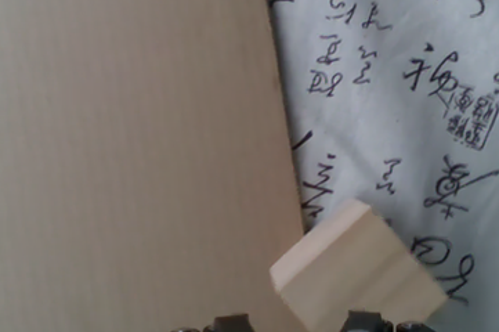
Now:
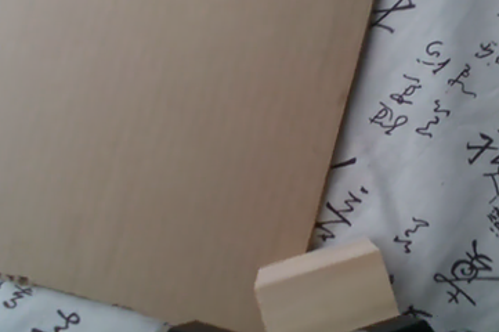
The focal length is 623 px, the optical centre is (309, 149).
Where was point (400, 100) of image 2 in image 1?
[327, 61]
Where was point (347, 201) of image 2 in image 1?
[320, 172]
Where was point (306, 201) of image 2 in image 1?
[284, 189]
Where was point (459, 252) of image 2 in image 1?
[436, 172]
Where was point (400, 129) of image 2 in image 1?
[339, 87]
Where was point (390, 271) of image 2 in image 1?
[385, 217]
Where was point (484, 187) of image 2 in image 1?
[433, 105]
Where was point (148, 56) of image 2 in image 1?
[75, 122]
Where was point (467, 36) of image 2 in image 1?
out of view
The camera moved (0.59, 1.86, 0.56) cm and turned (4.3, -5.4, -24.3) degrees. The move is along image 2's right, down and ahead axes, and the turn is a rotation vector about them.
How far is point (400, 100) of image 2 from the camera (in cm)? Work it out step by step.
Same point in image 1: (327, 61)
Lens distortion: small
Without the rotation = (327, 61) rotated by (-4.3, 5.4, 24.3) degrees = (409, 134)
Disparity in y = 134 - 100 = 34 px
Pixels from centre = 134 - 149 = -15 px
Depth = (focal length * move down - pixels from centre * move ahead) / disparity = (623 * 1.86 - (-15) * 0.56) / 34 = (1158.78 - (-8.4)) / 34 = 1167.18 / 34 = 34.3 cm
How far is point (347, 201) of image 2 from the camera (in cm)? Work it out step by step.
Same point in image 1: (320, 172)
Lens distortion: small
Without the rotation = (320, 172) rotated by (-4.3, 5.4, 24.3) degrees = (357, 233)
Disparity in y = 233 - 201 = 32 px
Pixels from centre = 233 - 149 = 84 px
Depth = (focal length * move down - pixels from centre * move ahead) / disparity = (623 * 1.86 - 84 * 0.56) / 32 = (1158.78 - 47.04) / 32 = 1111.74 / 32 = 34.7 cm
